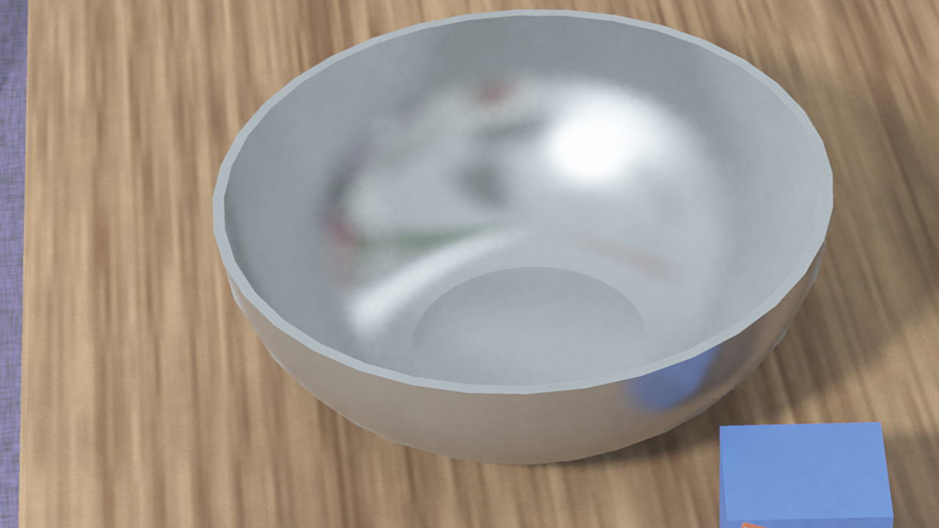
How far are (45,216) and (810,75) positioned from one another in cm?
23.8

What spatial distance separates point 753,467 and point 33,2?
1.127 ft

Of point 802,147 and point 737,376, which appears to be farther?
point 802,147

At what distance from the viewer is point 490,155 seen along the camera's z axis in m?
0.819

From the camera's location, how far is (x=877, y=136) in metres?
0.852

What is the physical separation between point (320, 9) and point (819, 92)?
0.166 meters

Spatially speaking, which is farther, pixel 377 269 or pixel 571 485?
pixel 377 269

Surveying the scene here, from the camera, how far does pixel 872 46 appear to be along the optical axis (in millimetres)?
888

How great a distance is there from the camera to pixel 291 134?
79.0 centimetres

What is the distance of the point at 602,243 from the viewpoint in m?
0.810

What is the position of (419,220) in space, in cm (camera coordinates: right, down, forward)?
(-1.4, -1.2, 81.2)

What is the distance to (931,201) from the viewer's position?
2.713 feet

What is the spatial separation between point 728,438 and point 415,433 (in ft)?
0.255

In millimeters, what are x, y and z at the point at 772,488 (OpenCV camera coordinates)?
(74, 55, 692)

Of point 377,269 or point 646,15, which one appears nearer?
point 377,269

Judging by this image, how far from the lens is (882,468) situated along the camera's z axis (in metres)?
0.695

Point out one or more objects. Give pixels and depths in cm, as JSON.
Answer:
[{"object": "bowl", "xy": [524, 230], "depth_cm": 81.6}]

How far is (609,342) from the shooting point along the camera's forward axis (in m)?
0.780
